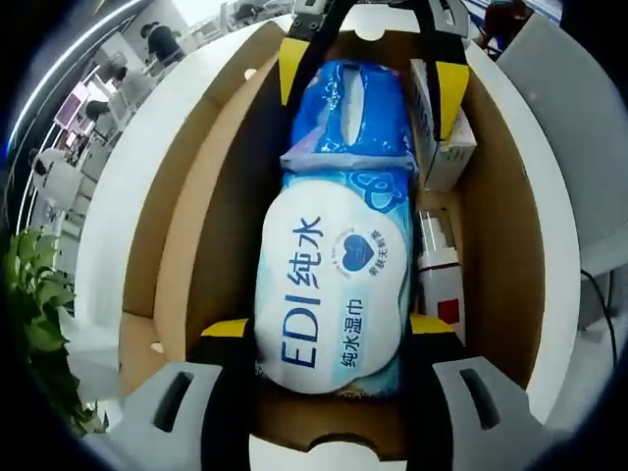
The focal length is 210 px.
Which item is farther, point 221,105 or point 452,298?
point 221,105

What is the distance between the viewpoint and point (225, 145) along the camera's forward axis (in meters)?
0.11

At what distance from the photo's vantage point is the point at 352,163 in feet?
0.39

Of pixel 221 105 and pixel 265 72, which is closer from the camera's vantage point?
pixel 265 72

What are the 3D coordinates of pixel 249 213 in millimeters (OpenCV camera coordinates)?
(-43, -8, 117)

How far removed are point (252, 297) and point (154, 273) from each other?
14.4 centimetres

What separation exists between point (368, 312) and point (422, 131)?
142mm

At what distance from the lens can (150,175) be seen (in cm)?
26.0

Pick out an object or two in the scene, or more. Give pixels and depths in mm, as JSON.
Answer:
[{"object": "matt brown cardboard shoe box", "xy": [196, 216], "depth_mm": 99}]

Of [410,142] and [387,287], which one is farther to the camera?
[410,142]

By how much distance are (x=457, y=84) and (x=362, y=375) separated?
0.15 meters

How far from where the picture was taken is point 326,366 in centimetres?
8.1

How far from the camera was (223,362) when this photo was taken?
60mm

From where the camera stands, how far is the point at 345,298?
0.09 meters

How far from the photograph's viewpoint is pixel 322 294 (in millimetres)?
88

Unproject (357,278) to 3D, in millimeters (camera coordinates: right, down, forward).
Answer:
(15, 22, 87)

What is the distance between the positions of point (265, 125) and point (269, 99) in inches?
0.89

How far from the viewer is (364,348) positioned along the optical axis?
0.08 m
